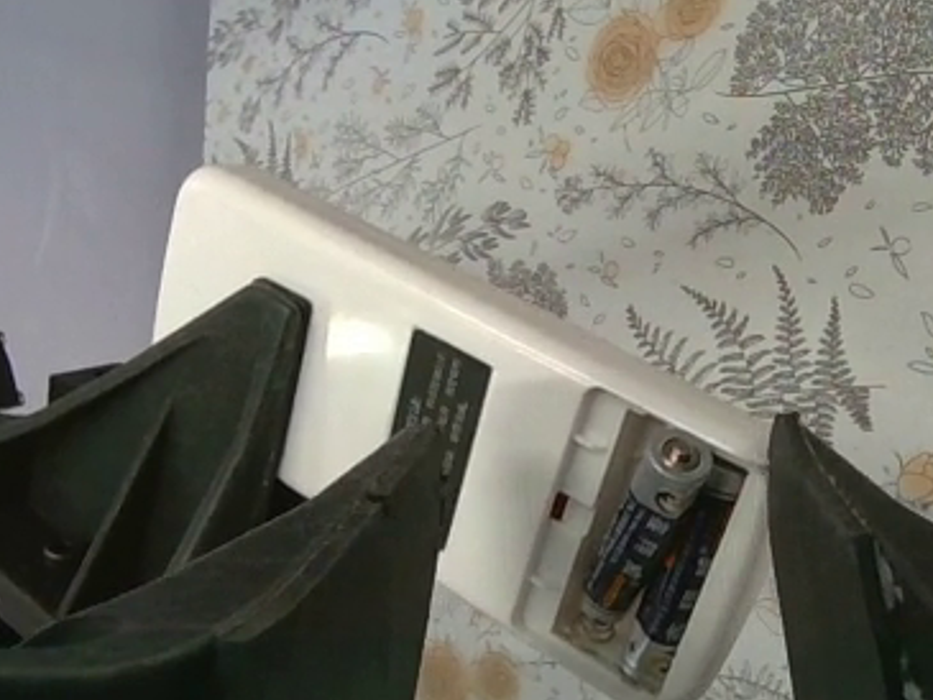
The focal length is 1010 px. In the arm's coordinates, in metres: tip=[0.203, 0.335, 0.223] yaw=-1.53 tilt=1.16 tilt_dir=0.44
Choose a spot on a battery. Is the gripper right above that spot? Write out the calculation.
Battery: pixel (673, 466)
Going straight down, the gripper lands at: (653, 452)
Offset right in the picture ≈ 0.003 m
Offset up in the picture ≈ -0.003 m
Picture right, in the arm's axes = (cos(yaw), sin(yaw)) = (cos(-1.53), sin(-1.53)) = (0.041, -0.999)
Picture up, in the arm's axes = (-sin(yaw), cos(yaw)) = (0.999, 0.041)
Move = offset right · picture right + offset up · picture up = 0.003 · (0.041, -0.999) + (-0.003) · (0.999, 0.041) = (-0.003, -0.003) m
Goal = tip + move = (0.203, 0.335) + (-0.003, -0.003) = (0.200, 0.332) m
Distance to move = √((-0.003)² + (-0.003)²) = 0.004 m
Lined up (within 0.02 m)? 0.004 < 0.02, so yes
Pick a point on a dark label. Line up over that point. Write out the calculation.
Dark label: pixel (446, 381)
Going straight down, the gripper lands at: (653, 452)
Offset right in the picture ≈ -0.034 m
Offset up in the picture ≈ 0.011 m
Picture right, in the arm's axes = (cos(yaw), sin(yaw)) = (cos(-1.53), sin(-1.53)) = (0.041, -0.999)
Picture up, in the arm's axes = (-sin(yaw), cos(yaw)) = (0.999, 0.041)
Move = offset right · picture right + offset up · picture up = -0.034 · (0.041, -0.999) + 0.011 · (0.999, 0.041) = (0.010, 0.034) m
Goal = tip + move = (0.203, 0.335) + (0.010, 0.034) = (0.213, 0.369) m
Distance to move = √(0.010² + 0.034²) = 0.035 m
Already lined up (within 0.02 m)? 0.035 ≥ 0.02, so no
